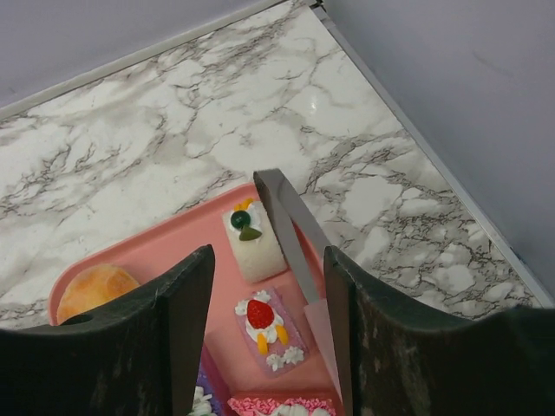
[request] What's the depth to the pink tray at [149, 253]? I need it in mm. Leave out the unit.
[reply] 301
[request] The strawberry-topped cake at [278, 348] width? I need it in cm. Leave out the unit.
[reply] 3.3
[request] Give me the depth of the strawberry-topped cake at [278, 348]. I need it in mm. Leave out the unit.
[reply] 222
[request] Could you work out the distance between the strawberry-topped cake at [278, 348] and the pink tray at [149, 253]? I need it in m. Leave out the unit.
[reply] 0.149
